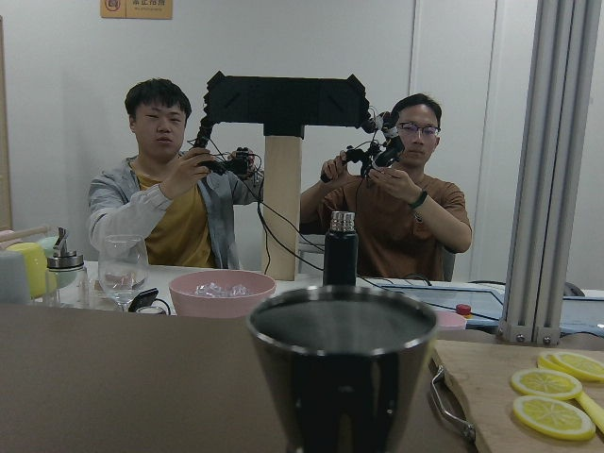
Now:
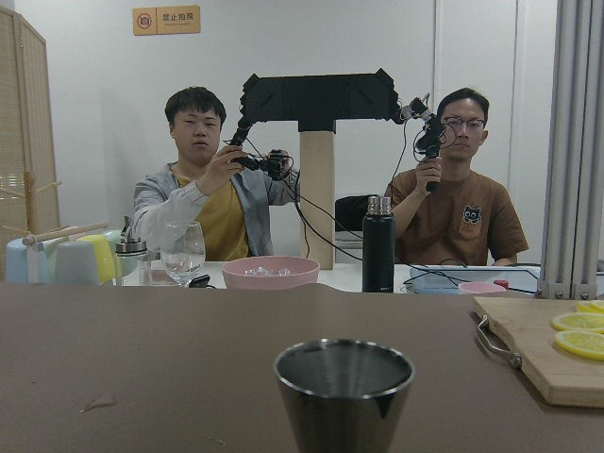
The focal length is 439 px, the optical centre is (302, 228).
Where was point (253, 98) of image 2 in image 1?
[217, 97]
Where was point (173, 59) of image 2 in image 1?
[141, 46]
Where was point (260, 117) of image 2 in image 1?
[225, 117]
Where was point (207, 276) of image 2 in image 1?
[155, 290]
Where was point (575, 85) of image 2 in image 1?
[548, 116]
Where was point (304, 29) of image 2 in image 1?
[280, 23]
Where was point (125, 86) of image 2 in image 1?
[90, 71]
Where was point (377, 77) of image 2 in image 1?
[348, 84]
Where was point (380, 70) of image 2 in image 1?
[352, 76]
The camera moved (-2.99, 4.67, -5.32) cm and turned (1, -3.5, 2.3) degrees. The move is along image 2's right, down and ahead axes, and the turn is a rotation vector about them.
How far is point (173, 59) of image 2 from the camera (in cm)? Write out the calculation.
In image 1: (141, 46)
Lens distortion: small
Without the rotation = (141, 46) rotated by (-1, 3.5, -2.3) degrees = (165, 64)
Parallax in x = 165 - 173 = -8 px, too small to triangulate
Depth by eye ≈ 252.2 cm
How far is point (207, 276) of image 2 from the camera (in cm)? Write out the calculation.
In image 1: (155, 290)
Lens distortion: small
Without the rotation = (155, 290) rotated by (-1, 3.5, -2.3) degrees = (187, 302)
Parallax in y = 302 - 276 = 26 px
Pixels from centre = 302 - 228 = 74 px
Depth = (focal length × move down - pixels from centre × move ahead) / parallax = (439 × 4.67 - 74 × (-5.32)) / 26 = (2050.13 - (-393.68)) / 26 = 2443.81 / 26 = 94.0 cm
